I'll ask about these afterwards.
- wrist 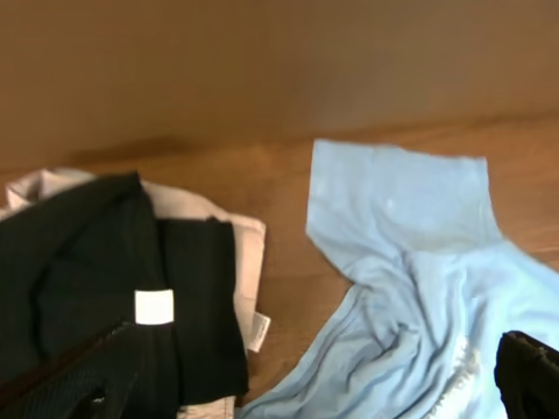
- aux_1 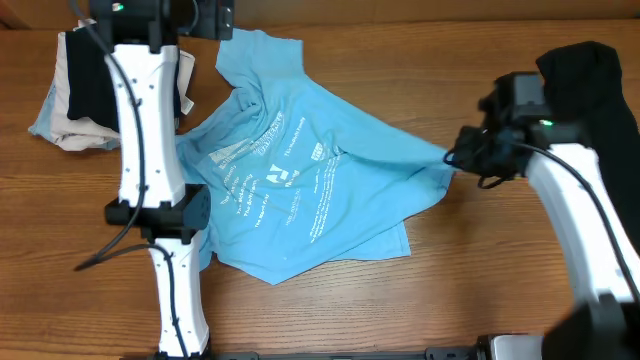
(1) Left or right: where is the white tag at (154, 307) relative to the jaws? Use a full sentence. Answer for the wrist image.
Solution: Horizontally, the white tag at (154, 307) is offset from the gripper to the left.
